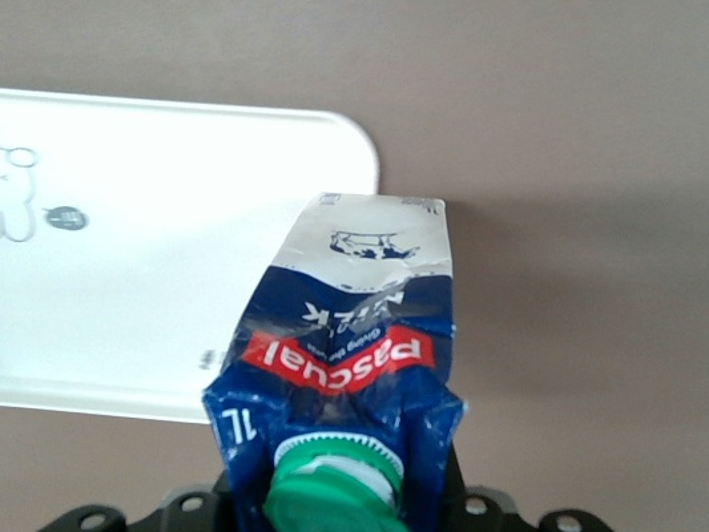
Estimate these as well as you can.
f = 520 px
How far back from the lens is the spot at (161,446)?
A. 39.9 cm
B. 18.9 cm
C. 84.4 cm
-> A
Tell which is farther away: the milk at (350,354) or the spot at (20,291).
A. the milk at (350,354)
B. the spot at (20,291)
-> B
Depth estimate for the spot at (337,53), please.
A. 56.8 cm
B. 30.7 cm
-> B
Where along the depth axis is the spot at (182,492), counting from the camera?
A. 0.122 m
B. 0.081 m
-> A
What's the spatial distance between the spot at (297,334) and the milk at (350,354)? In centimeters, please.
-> 1.7 cm
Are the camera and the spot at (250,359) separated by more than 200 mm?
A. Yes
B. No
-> B
